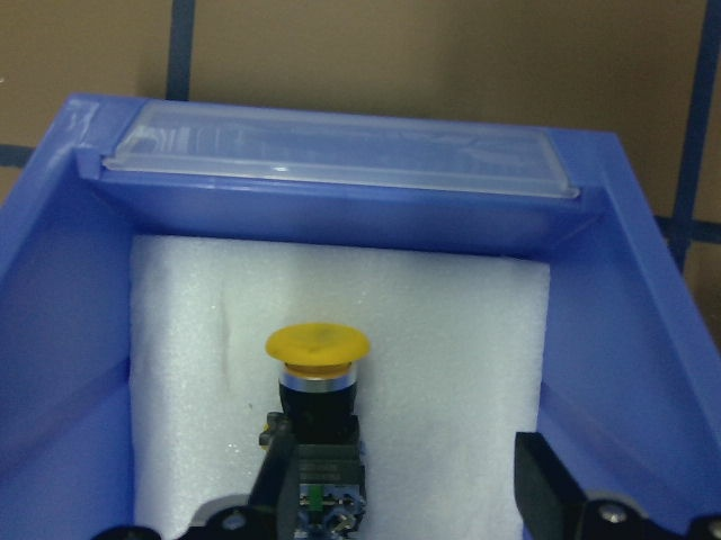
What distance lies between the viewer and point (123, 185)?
17.2 cm

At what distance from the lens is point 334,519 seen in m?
0.192

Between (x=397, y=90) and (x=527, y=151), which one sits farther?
(x=397, y=90)

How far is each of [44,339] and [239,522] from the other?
92 millimetres

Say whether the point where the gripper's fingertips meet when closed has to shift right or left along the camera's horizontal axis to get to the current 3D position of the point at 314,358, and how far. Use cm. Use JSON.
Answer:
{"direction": "left", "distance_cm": 3.0}

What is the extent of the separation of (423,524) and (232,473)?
3.30 inches

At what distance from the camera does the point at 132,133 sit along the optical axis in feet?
0.575

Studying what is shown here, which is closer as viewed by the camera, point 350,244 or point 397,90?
point 350,244

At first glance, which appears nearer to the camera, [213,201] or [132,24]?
[213,201]

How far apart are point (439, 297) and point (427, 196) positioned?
54 millimetres

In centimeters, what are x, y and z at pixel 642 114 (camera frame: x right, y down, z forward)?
(12.8, -7.2, 23.9)

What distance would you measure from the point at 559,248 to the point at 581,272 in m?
0.020

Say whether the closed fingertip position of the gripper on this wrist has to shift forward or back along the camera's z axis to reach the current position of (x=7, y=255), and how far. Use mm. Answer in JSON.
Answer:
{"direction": "back", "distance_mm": 19}

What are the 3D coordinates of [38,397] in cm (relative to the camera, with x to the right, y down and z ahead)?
(-9.7, 3.8, 15.6)

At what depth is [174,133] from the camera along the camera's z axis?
17.7cm

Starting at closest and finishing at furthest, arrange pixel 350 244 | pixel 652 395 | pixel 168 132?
1. pixel 652 395
2. pixel 168 132
3. pixel 350 244

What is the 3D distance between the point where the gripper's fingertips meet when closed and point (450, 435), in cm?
6.5

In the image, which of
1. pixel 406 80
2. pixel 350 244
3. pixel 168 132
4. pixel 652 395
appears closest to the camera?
pixel 652 395

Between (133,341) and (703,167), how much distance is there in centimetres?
26.5

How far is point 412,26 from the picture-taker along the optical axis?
0.230m

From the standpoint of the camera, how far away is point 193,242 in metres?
0.209

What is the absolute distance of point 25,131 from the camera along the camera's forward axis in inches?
9.01

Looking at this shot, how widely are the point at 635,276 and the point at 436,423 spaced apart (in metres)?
0.102

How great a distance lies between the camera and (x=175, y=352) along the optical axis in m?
0.212

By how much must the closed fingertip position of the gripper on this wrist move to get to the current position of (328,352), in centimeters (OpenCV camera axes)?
(-2.5, -2.9, 2.6)

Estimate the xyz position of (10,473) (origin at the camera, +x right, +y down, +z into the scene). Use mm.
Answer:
(-98, 56, 144)

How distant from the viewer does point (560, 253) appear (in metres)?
0.205
